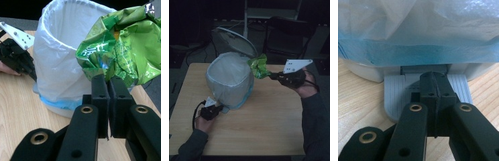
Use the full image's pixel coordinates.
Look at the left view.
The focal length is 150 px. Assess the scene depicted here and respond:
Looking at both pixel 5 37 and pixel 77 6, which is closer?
pixel 77 6

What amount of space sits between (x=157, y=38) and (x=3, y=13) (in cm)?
151.9

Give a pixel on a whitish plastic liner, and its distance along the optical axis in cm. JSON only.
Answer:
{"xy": [60, 67], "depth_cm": 23.6}

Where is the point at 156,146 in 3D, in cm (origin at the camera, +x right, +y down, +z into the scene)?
(2.6, 2.3, 4.8)

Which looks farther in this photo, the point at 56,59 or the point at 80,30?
the point at 80,30

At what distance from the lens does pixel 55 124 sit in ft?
1.265

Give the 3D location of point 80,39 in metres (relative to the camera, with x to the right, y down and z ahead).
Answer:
(0.000, -0.107, 0.378)

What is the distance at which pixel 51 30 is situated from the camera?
0.269 meters

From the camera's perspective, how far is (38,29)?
0.756 feet

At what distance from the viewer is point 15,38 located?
0.330 metres

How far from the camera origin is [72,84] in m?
0.263

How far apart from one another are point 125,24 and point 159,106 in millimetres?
1427

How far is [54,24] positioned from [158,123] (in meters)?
0.274

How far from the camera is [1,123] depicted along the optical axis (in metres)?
0.357

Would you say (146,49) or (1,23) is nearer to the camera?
(146,49)

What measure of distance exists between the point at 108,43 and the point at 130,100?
0.072 m

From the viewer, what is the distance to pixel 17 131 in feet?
1.162

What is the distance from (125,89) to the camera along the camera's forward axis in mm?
85
